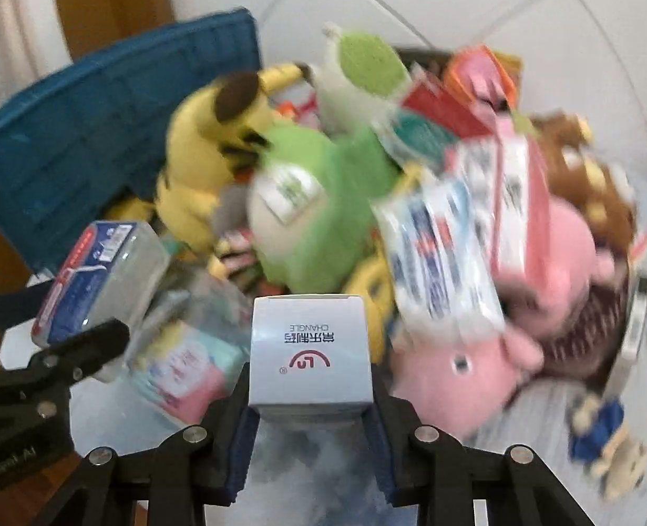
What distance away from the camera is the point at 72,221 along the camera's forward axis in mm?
320

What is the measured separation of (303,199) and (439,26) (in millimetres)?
696

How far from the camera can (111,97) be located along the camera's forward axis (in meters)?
0.318

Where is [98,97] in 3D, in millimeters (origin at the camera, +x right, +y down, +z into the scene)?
(-282, -219, 299)

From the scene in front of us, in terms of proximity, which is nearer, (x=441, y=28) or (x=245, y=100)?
(x=245, y=100)

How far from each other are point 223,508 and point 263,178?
0.896 feet

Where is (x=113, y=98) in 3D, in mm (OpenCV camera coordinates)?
(-272, -225, 323)

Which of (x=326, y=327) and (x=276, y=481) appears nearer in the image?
(x=326, y=327)

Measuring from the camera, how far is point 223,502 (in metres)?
0.059

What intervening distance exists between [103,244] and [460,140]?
0.294 meters

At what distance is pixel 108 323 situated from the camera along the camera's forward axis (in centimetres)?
13.4

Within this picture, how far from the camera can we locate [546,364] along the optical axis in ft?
0.760

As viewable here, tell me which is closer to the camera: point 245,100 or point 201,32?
point 245,100

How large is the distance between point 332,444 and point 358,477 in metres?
0.037

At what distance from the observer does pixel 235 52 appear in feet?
1.685

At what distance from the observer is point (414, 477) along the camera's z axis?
6.3cm

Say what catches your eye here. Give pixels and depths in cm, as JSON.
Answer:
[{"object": "small white tablet carton", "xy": [310, 354], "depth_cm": 9.4}]

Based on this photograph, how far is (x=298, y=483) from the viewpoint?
22.0cm
